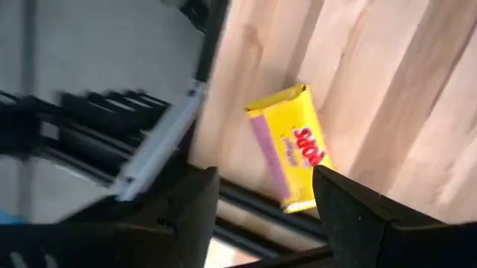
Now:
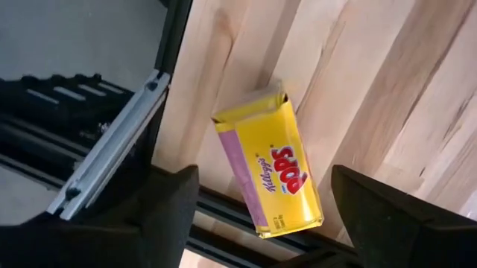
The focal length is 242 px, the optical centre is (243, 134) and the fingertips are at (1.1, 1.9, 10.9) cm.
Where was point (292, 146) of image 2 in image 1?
[311, 127]
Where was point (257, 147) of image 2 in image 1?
[282, 129]
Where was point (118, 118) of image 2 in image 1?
[163, 121]
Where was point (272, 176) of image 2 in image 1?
[295, 153]
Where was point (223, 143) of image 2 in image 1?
[254, 127]
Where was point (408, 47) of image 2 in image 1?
[426, 44]
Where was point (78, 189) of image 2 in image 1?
[133, 177]
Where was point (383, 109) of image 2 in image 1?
[405, 104]
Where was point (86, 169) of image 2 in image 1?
[137, 162]
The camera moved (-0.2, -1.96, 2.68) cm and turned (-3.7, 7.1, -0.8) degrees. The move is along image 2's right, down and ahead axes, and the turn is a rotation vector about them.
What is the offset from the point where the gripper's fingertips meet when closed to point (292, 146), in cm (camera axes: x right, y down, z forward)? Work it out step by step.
Match in image 1: (311, 127)
Lens distortion: small
Corrected for the turn = (311, 127) rotated by (3.7, -7.1, 0.8) degrees = (280, 112)
Shift in y = 112 - 146 = -34 px
Pixels from centre = 112 - 134 = -22 px
Depth = (focal length × move down - pixels from centre × move ahead) / shift = (242 × (-1.96) - (-22) × 2.68) / (-34) = (-474.32 - (-58.96)) / (-34) = -415.36 / (-34) = 12.2 cm
Right of the camera = (x - centre x) × depth / focal length = (292 - 243) × 12.2 / 242 = 2.5 cm
Down from the camera = (y - centre y) × depth / focal length = (146 - 134) × 12.2 / 242 = 0.6 cm
From the fingertips = (right, down, depth) - fingertips = (2.5, 0.6, 12.2) - (1.1, 1.9, 10.9) = (1.4, -1.3, 1.3) cm
If I closed now, would that point be between the fingertips? no
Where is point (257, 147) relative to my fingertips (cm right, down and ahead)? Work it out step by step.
Match in image 1: (282, 129)
Lens distortion: small
Corrected for the turn = (282, 129) rotated by (3.7, -7.1, 0.8) degrees = (252, 114)
Shift in y = 114 - 147 = -33 px
Pixels from centre = 114 - 134 = -20 px
Depth = (focal length × move down - pixels from centre × move ahead) / shift = (242 × (-1.96) - (-20) × 2.68) / (-33) = (-474.32 - (-53.6)) / (-33) = -420.72 / (-33) = 12.7 cm
Right of the camera = (x - centre x) × depth / focal length = (257 - 243) × 12.7 / 242 = 0.7 cm
Down from the camera = (y - centre y) × depth / focal length = (147 - 134) × 12.7 / 242 = 0.7 cm
From the fingertips = (right, down, depth) - fingertips = (0.7, 0.7, 12.7) - (1.1, 1.9, 10.9) = (-0.4, -1.2, 1.8) cm
If I closed now, would that point be between the fingertips? no
